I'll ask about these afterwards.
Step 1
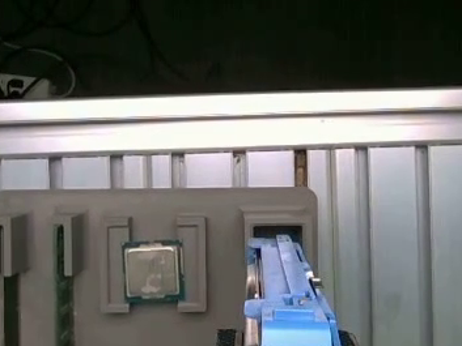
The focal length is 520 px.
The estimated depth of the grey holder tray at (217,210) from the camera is thirty-three centimetres.
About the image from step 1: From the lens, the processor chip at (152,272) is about thirty-two centimetres away.
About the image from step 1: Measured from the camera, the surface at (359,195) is thirty-three centimetres away.
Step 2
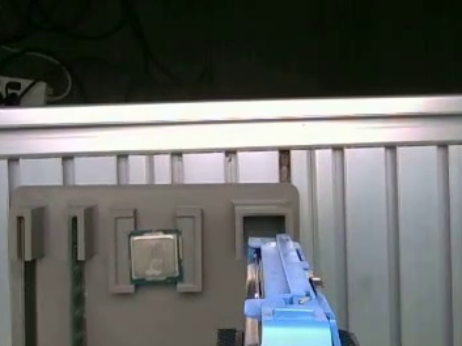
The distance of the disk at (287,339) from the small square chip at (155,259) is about twenty-five centimetres.
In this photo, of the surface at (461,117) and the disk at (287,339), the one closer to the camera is the disk at (287,339).
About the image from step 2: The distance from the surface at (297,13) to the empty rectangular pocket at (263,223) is ninety-three centimetres.
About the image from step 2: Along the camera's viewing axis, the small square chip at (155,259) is thirty-six centimetres out.
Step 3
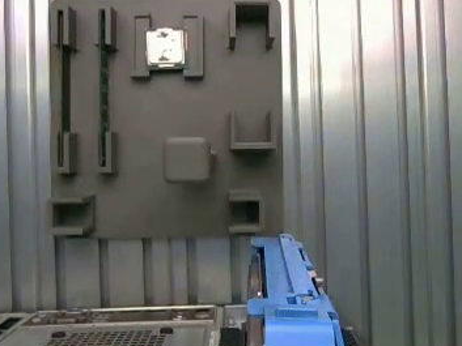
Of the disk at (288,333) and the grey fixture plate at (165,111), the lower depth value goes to the disk.
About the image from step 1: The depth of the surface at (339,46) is one hundred fifteen centimetres.
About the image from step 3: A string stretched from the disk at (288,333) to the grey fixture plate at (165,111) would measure thirty-six centimetres.
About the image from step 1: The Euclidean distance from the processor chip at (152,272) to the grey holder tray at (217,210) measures five centimetres.
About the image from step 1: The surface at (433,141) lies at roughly thirty-three centimetres from the camera.
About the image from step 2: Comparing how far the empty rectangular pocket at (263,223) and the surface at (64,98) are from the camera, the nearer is the empty rectangular pocket at (263,223).
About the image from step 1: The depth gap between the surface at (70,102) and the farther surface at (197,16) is eighty-two centimetres.
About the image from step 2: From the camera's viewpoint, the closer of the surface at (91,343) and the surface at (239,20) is the surface at (91,343).
